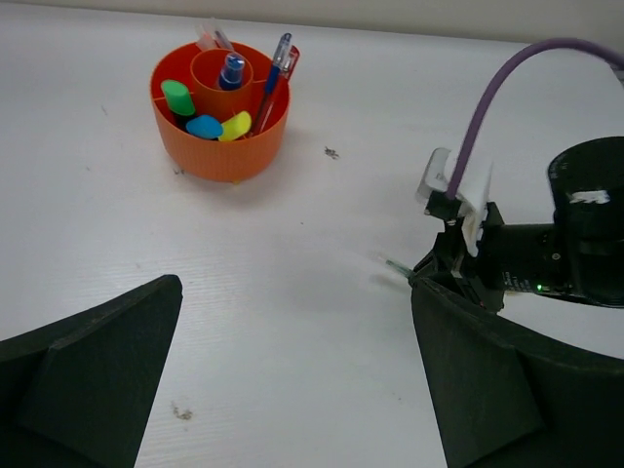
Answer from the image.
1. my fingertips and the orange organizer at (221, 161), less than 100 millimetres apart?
no
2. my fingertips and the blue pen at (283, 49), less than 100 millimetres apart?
no
